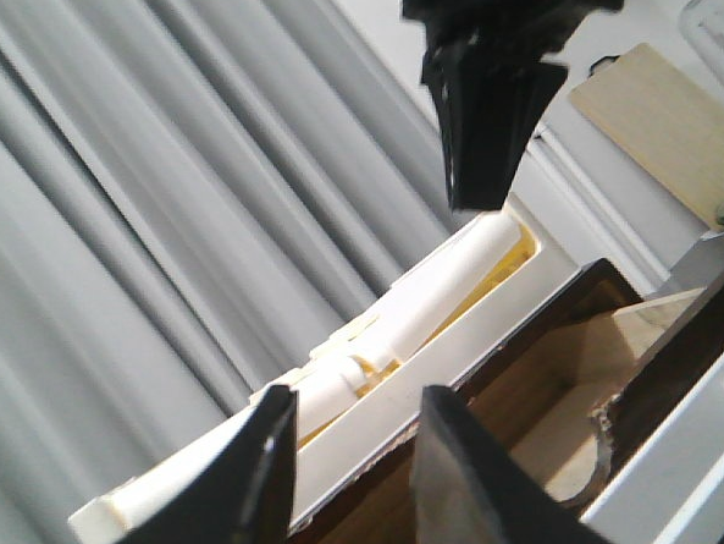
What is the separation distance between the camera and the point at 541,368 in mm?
480

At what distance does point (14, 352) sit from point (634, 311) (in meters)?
0.723

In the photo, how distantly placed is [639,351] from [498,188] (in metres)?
0.187

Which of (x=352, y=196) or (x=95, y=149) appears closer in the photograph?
(x=95, y=149)

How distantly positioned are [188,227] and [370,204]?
30.9cm

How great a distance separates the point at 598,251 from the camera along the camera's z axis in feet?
3.874

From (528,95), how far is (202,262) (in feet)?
2.364

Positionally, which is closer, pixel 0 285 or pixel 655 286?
pixel 0 285

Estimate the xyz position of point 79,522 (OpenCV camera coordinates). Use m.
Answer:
(-0.134, 0.119, 0.292)

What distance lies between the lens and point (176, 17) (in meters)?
1.031

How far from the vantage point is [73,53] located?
0.943 metres

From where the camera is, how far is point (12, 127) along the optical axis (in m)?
0.864

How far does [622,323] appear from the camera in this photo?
15.65 inches

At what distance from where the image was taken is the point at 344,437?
1.082 feet

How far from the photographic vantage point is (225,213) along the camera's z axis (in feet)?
2.959

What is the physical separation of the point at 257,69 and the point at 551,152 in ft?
1.947

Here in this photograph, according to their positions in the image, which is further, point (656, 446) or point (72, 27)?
point (72, 27)

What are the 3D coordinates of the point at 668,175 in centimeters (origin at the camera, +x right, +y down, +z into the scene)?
(62.4, -19.7, 123.8)

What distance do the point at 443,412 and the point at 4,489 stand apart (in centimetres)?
80.9

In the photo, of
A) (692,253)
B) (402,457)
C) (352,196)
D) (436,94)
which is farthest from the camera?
(692,253)

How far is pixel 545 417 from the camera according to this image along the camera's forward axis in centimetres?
46.5

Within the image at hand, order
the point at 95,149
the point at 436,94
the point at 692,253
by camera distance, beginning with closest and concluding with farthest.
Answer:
the point at 436,94 < the point at 95,149 < the point at 692,253

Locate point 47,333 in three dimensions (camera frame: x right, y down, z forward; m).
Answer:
(-0.421, 0.081, 0.811)
